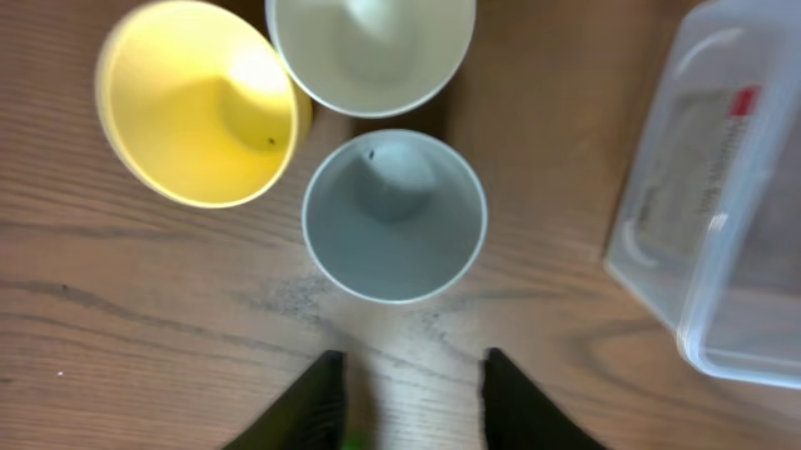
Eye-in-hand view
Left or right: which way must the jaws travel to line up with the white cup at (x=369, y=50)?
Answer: left
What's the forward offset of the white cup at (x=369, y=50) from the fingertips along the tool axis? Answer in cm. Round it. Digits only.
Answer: 18
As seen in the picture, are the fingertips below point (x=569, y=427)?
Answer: No.
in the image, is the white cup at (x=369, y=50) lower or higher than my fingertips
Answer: Higher.
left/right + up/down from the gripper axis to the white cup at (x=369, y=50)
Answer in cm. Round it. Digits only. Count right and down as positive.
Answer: [-2, -6]
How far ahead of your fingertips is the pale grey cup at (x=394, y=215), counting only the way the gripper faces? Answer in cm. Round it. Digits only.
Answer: 16
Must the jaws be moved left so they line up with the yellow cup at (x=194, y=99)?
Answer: Yes.
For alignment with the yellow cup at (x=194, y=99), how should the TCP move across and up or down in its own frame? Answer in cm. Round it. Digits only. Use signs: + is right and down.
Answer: [-11, -4]
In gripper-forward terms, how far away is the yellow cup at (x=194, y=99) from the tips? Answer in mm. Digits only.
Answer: 148
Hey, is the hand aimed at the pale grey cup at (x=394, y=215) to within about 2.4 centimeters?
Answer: No.
